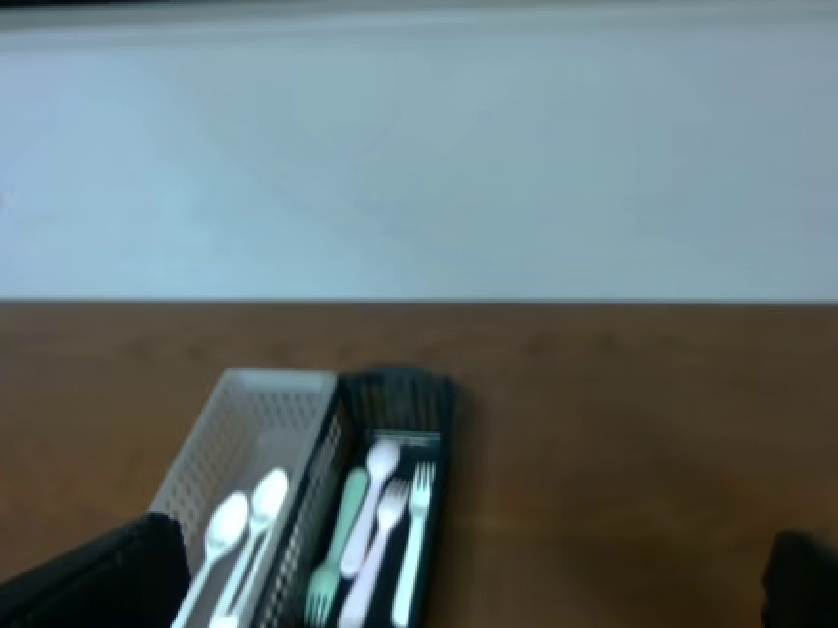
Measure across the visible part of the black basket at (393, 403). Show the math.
Real size ≈ 13.4 cm
Edges: (291, 509), (437, 542)
Size in the image = √((437 − 291)² + (542 − 509)²) = 150 px
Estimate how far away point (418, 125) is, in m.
0.692
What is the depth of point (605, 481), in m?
0.636
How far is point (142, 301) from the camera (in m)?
0.908
